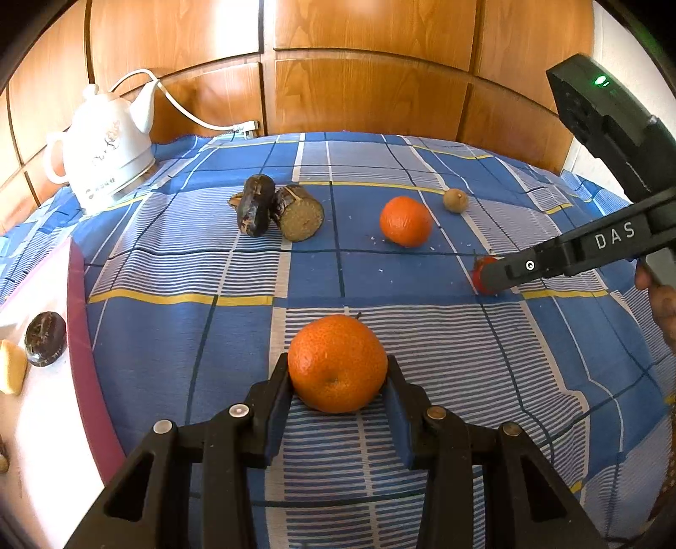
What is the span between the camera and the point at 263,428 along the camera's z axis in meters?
0.069

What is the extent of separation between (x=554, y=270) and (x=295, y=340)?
13.1cm

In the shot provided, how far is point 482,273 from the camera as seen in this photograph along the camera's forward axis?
0.479 feet

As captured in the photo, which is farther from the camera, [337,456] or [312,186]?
[312,186]

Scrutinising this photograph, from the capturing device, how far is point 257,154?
1.009 ft

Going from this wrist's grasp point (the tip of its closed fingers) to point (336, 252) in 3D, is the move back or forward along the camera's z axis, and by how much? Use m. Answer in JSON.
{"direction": "forward", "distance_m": 0.052}

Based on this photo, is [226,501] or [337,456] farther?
[337,456]

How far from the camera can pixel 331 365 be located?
9.1cm

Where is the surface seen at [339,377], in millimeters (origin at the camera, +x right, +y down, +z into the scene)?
(1, 30, 92)

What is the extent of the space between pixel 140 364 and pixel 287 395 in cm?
9.1

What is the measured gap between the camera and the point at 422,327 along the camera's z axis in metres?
0.143

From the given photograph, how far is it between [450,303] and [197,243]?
18.9 centimetres

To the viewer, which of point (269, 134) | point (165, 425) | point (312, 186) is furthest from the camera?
point (269, 134)

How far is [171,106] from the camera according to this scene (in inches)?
12.32

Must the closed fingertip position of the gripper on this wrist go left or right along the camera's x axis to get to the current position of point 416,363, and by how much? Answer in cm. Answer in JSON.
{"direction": "right", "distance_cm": 4.2}

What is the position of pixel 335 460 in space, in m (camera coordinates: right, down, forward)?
(0.000, 0.069, 0.092)

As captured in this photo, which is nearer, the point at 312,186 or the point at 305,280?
the point at 305,280

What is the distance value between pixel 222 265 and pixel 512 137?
2.087 feet

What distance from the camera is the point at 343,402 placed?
0.093 metres

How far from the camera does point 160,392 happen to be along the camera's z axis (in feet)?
0.335

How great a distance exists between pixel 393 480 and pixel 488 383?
0.073 m

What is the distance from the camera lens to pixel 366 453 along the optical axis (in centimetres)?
9.5

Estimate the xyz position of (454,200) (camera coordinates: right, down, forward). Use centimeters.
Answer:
(11.5, -9.2, 22.3)

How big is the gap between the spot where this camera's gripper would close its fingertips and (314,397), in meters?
0.038

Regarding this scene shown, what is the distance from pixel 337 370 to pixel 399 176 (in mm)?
258

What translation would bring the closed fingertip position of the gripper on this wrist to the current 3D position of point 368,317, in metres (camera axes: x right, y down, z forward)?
(0.018, -0.022, 0.015)

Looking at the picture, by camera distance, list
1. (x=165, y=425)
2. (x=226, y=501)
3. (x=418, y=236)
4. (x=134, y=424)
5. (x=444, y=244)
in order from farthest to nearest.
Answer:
1. (x=444, y=244)
2. (x=418, y=236)
3. (x=134, y=424)
4. (x=165, y=425)
5. (x=226, y=501)
